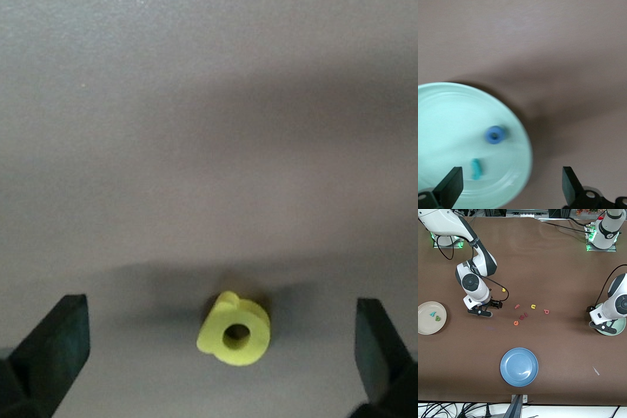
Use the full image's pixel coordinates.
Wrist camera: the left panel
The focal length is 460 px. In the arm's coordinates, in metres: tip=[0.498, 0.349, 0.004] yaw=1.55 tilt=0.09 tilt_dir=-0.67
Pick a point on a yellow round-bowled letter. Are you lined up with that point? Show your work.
Yellow round-bowled letter: at (232, 332)
Where the gripper would land: (227, 299)
Offset right in the picture ≈ 0.001 m
Offset up in the picture ≈ -0.018 m
Picture right, in the arm's axes = (cos(yaw), sin(yaw)) = (cos(1.55), sin(1.55)) = (0.021, 1.000)
Picture up, in the arm's axes = (-sin(yaw), cos(yaw)) = (-1.000, 0.021)
Move = offset right · picture right + offset up · picture up = 0.001 · (0.021, 1.000) + (-0.018) · (-1.000, 0.021) = (0.018, 0.001) m
New position = tip + move = (0.498, 0.349) + (0.018, 0.001) = (0.516, 0.350) m
Length of the move = √(0.018² + 0.001²) = 0.018 m
Lined up (within 0.02 m)? 0.018 < 0.02, so yes
